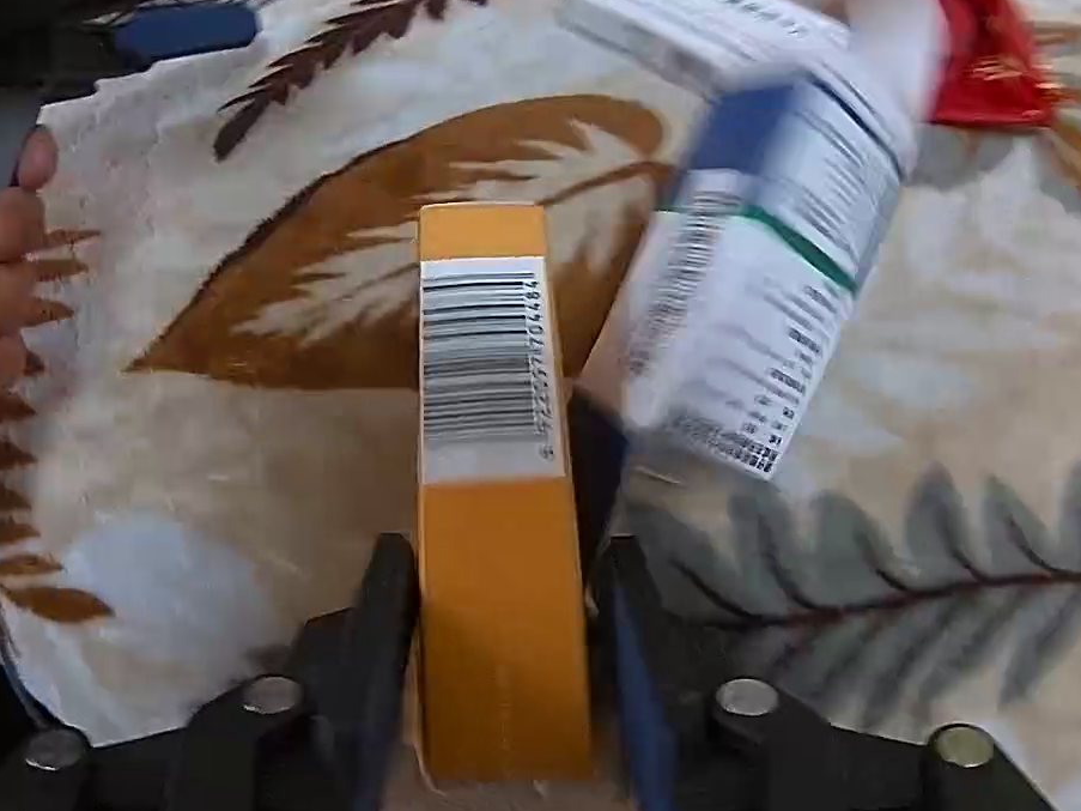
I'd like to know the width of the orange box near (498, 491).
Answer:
24 mm.
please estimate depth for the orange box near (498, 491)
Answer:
113 mm.
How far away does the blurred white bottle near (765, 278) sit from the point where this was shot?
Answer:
135 mm.
